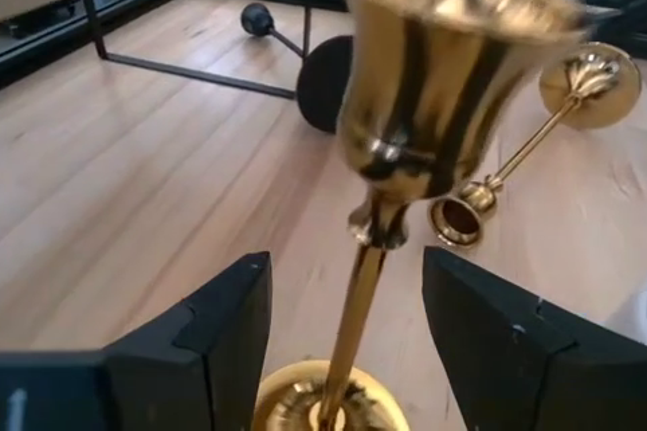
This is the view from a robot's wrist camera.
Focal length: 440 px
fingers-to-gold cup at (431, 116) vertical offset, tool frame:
up by 0.045 m
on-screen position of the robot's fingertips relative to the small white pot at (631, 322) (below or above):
above
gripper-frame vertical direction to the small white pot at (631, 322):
down
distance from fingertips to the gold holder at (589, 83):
0.299 m
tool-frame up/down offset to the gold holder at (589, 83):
up by 0.023 m
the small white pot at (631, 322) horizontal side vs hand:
right
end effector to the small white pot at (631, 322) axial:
0.009 m
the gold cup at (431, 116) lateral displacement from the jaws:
right by 0.007 m
